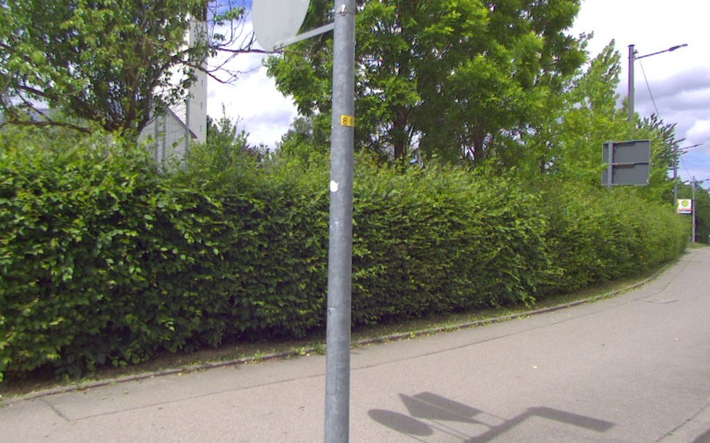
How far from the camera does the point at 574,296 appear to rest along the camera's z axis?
11.7 metres

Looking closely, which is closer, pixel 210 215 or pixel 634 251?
pixel 210 215

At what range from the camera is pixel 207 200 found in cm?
567

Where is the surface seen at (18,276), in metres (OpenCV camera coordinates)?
(-2.65, 0.42, 4.55)

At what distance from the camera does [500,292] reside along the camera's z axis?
9.96 m

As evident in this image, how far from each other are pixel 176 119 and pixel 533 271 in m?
73.5

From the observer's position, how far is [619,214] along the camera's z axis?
15213mm

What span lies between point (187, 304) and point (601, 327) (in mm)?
5903

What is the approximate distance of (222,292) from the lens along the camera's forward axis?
583cm

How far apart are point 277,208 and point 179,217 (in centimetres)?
122

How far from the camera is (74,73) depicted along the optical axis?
19.3 ft

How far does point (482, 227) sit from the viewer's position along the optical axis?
9220 millimetres

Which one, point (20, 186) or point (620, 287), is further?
point (620, 287)

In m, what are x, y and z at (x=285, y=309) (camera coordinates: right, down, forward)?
(-0.73, 0.90, 6.38)

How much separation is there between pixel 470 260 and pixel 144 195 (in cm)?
532

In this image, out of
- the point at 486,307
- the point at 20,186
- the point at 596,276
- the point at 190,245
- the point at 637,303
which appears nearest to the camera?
the point at 20,186

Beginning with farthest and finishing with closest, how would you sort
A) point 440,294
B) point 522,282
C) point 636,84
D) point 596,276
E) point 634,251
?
point 636,84 → point 634,251 → point 596,276 → point 522,282 → point 440,294

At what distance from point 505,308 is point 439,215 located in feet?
7.04

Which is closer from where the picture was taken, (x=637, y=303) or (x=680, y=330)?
(x=680, y=330)

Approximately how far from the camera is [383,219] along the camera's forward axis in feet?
24.2

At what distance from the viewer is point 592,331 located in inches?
328

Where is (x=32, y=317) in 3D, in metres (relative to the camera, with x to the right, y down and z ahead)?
(-2.55, 0.73, 4.58)

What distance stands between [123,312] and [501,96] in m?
7.24
